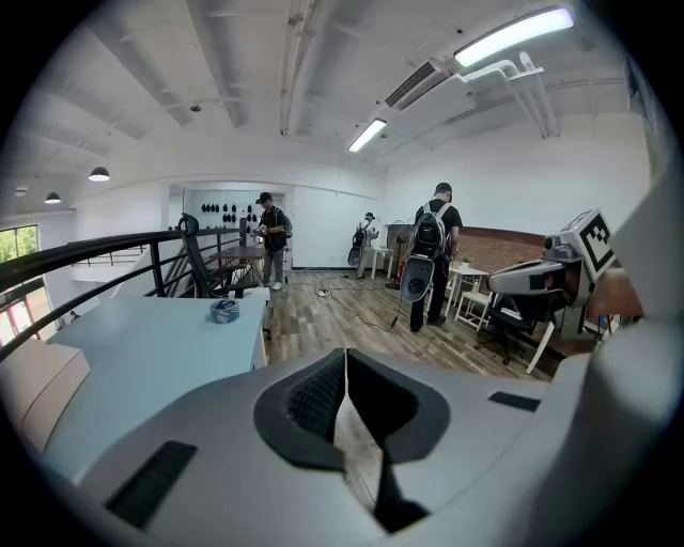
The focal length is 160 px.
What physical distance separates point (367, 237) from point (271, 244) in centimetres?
201.2

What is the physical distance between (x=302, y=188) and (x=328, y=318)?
10.816 feet

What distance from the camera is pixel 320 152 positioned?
3.45 metres

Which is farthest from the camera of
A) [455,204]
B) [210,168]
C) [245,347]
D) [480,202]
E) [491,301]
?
[210,168]

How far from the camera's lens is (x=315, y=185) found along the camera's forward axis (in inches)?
144.14

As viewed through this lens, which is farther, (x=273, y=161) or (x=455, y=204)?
(x=273, y=161)

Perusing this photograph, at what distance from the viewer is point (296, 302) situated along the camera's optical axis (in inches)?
89.19

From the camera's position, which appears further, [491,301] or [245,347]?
[491,301]

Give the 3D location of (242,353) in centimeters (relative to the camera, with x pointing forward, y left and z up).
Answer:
(31.6, 23.2, -18.6)

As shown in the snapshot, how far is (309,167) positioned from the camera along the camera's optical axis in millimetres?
3487

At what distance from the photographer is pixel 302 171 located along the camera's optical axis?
136.71 inches

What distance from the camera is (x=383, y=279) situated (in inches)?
152.89

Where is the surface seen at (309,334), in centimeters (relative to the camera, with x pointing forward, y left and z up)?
(157.3, 33.6, -63.4)

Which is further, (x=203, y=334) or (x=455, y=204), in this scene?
(x=455, y=204)

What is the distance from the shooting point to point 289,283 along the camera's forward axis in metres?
3.04

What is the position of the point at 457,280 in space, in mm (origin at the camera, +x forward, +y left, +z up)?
(2373, -1950, -121)

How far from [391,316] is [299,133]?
434.3 centimetres

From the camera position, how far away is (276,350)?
128.0 centimetres

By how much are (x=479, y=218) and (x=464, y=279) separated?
1.03m

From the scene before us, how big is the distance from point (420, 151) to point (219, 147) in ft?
15.45

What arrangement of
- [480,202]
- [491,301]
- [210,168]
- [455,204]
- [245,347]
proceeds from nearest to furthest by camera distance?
[245,347]
[491,301]
[480,202]
[455,204]
[210,168]

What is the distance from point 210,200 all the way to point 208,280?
528.1cm

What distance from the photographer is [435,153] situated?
2.62m
